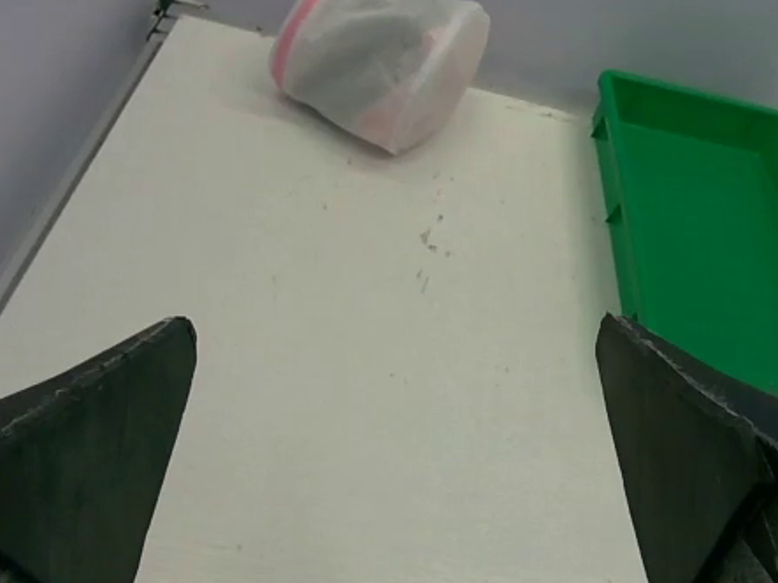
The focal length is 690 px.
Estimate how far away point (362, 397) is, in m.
0.510
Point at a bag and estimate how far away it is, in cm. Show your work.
Position in the image: (374, 50)
Endpoints: (297, 0), (461, 96)
Apparent span = √((461 − 297)² + (96 − 0)²) = 190 px
Actual span ≈ 16.9 cm
Depth = focal length × actual span / apparent span = 690 × 16.9 / 190 = 61.4 cm
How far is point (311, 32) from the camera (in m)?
0.601
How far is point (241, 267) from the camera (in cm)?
55.6
